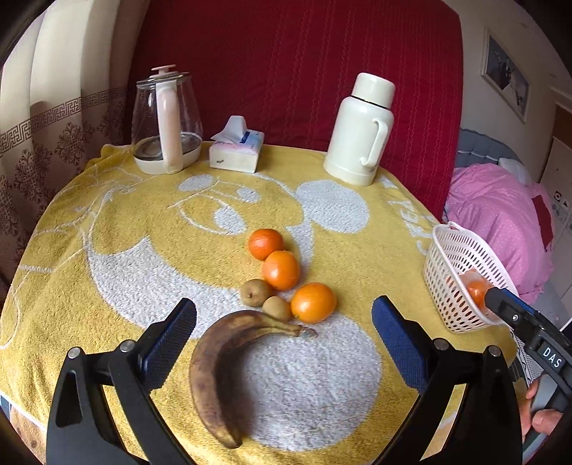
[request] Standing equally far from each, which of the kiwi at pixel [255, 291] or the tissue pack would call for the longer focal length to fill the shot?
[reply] the kiwi
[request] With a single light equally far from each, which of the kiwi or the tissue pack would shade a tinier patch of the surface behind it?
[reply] the kiwi
